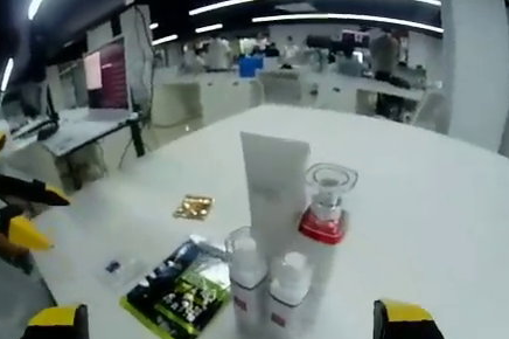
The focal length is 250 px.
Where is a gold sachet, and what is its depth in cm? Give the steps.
Location: (194, 206)
Edges: (178, 205), (210, 209)
Size in pixels = √((210 − 178)² + (209 − 205)²) = 32 px
Physical size ≈ 6.3 cm
Depth = focal length × physical size / size in pixels = 250 × 6.3 / 32 = 49.2 cm
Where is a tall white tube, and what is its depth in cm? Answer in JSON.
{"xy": [273, 187], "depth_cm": 20.1}
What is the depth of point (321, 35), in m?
3.81
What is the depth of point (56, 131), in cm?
71.0
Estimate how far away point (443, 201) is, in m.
0.38
